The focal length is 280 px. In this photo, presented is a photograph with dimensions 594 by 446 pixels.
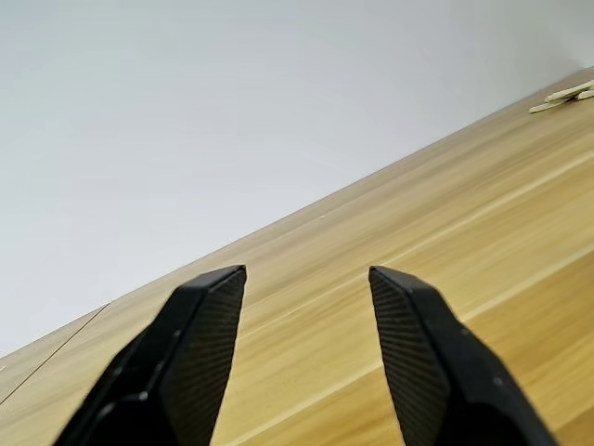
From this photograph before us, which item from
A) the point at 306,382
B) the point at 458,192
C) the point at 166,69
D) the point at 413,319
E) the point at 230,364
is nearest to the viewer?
the point at 413,319

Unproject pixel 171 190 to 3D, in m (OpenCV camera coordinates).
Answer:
(-0.246, -0.095, 0.533)

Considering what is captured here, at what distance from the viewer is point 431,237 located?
290 mm

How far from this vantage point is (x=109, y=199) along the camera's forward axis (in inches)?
20.30

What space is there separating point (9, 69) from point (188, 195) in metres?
0.334

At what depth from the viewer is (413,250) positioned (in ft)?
0.925

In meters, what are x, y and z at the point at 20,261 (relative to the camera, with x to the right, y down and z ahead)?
(-0.515, 0.039, 0.512)

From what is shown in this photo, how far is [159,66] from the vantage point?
478 millimetres

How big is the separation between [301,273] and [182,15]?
0.473m

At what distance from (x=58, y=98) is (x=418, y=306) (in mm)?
638

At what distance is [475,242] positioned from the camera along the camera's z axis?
0.251m

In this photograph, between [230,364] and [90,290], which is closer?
[230,364]

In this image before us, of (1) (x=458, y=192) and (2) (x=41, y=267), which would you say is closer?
(1) (x=458, y=192)

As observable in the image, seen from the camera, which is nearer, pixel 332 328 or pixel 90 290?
pixel 332 328

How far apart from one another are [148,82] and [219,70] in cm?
12.1

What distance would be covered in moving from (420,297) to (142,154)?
0.565m

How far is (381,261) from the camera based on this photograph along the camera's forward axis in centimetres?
28.9

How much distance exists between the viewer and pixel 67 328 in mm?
549

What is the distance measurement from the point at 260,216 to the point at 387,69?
1.278ft

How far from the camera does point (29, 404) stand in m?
0.318

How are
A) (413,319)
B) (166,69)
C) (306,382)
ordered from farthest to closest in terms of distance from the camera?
(166,69)
(306,382)
(413,319)

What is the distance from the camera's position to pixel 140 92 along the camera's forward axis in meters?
0.483

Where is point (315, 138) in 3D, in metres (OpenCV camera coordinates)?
(0.029, -0.205, 0.567)
